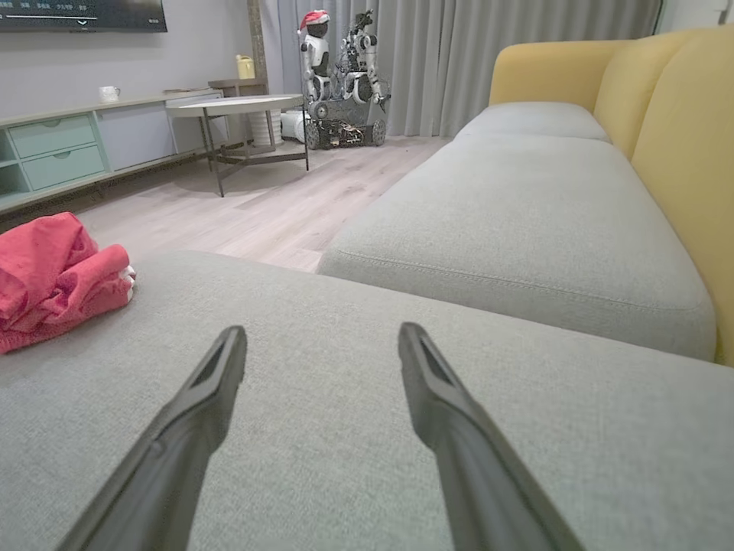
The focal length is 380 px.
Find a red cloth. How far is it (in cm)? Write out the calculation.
Pixel: (36, 280)
Edge pixels: (4, 233), (49, 338)
Span in pixels = √((49 - 4)² + (338 - 233)²) = 114 px
Physical span ≈ 11.3 cm
Distance from the camera = focal length × physical span / span in pixels = 380 × 11.3 / 114 = 37.7 cm
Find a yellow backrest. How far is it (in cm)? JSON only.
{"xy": [719, 158], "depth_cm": 58.1}
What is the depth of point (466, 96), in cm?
323.8
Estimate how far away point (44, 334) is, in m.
0.380
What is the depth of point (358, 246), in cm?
62.9
